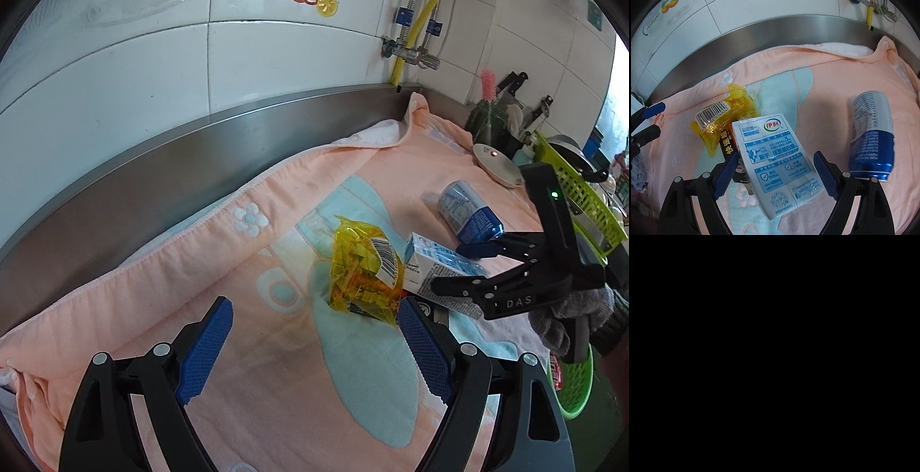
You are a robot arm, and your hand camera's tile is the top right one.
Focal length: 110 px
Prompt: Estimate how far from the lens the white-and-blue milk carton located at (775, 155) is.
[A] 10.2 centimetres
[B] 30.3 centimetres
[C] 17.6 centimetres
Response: A

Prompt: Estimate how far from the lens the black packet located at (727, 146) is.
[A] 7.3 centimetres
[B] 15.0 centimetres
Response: B

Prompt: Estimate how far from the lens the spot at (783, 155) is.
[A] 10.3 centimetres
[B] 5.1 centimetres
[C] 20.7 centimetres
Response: A

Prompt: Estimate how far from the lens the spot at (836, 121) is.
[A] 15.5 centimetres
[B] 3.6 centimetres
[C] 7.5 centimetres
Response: A

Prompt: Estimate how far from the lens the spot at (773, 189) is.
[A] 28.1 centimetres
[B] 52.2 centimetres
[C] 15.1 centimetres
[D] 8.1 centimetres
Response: D

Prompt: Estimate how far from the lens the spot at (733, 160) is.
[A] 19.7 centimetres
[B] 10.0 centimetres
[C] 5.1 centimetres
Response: B

